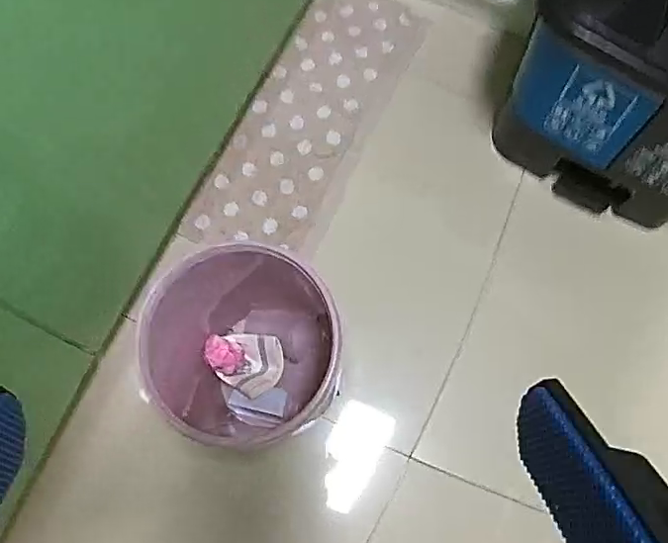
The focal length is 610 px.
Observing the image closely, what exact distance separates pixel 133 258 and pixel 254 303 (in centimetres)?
18.4

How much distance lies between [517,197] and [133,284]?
2.029 feet

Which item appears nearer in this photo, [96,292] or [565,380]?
[96,292]

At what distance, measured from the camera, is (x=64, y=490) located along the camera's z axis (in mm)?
800

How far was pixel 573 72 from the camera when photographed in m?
0.709

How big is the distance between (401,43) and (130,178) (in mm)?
603

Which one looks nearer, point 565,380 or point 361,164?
point 565,380

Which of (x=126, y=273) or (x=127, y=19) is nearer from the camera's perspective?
(x=127, y=19)

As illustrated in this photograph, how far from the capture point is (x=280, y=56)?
102.9 cm

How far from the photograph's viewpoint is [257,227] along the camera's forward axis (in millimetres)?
936

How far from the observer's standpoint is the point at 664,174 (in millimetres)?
797

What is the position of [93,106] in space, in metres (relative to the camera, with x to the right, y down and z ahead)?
(-0.228, -0.157, 0.534)

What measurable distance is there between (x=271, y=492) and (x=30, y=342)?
0.398 metres

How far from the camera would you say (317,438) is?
0.845 metres

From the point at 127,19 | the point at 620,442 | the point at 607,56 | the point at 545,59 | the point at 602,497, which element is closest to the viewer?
the point at 602,497

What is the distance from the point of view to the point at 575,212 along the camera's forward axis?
0.965 meters

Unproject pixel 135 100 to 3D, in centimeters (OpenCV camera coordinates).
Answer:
(-21.0, -18.1, 60.5)

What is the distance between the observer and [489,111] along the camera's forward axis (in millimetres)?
1016

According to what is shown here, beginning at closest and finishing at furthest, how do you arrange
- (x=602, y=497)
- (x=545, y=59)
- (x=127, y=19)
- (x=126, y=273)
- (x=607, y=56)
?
(x=602, y=497) → (x=127, y=19) → (x=607, y=56) → (x=545, y=59) → (x=126, y=273)

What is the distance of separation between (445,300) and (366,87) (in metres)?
0.391

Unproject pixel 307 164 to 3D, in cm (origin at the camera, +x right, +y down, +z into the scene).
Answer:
(-4.2, -17.2, 97.1)

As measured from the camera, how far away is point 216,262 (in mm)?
645

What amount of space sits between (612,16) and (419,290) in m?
0.482
